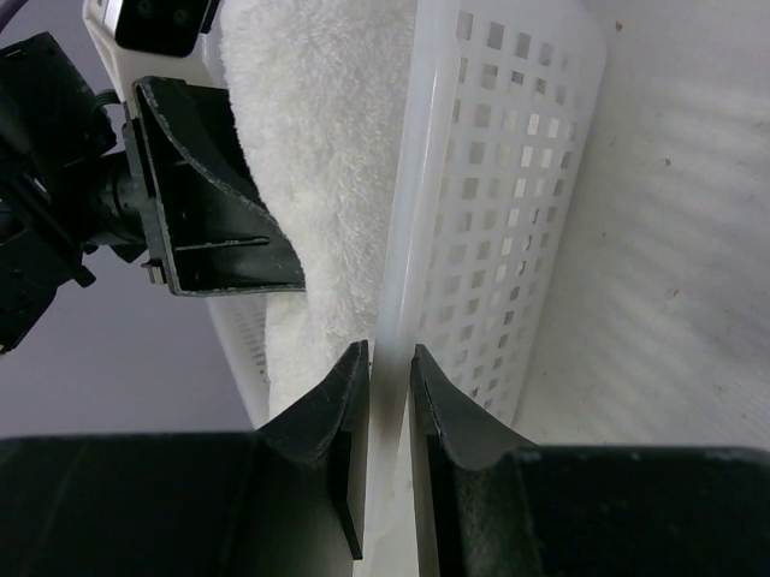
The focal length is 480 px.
(1) am i left of the basket at (517, 241)
Solution: yes
(2) If the end effector travels 3.1 cm straight along where it's pointed, does it stop short of the basket at (517, 241)?
Solution: yes
